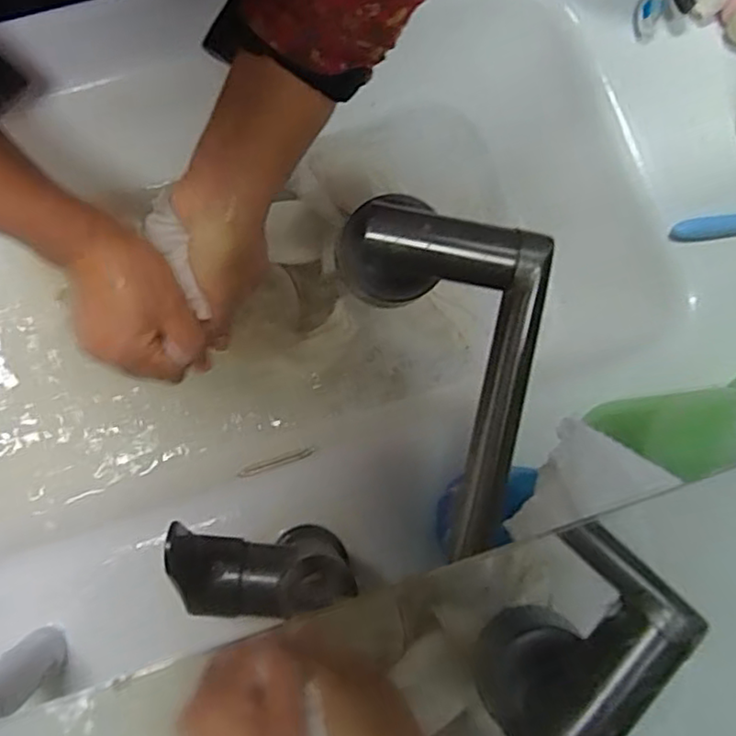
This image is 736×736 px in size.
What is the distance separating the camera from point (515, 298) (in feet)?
0.889

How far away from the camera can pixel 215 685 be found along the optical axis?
16.13 inches

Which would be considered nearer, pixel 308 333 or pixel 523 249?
pixel 523 249

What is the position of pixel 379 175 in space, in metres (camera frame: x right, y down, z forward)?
(0.007, -0.167, 0.536)

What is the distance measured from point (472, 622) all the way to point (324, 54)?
1.451 feet

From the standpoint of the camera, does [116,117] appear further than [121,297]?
Yes

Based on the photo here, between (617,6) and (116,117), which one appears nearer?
(116,117)

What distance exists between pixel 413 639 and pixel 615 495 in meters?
0.331

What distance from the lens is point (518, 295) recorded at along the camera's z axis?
269 mm

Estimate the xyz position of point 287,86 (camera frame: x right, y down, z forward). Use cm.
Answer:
(-4.5, -15.5, 32.9)

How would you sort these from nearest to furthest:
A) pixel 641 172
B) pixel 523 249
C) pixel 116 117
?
pixel 523 249, pixel 116 117, pixel 641 172

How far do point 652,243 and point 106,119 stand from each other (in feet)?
1.426

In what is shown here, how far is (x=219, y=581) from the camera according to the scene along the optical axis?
0.361 metres

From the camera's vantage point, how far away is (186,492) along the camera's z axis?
519 mm

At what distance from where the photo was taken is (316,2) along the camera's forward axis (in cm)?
30.3

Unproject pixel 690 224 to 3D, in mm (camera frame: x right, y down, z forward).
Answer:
(235, -111, 501)

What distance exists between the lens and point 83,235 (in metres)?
0.377

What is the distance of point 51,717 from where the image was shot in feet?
1.644

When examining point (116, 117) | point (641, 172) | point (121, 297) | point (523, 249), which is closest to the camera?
point (523, 249)

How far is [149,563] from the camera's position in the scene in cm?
50.2

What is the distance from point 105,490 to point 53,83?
0.324 meters

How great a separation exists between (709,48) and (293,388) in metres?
0.432

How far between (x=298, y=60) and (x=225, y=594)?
0.967 feet
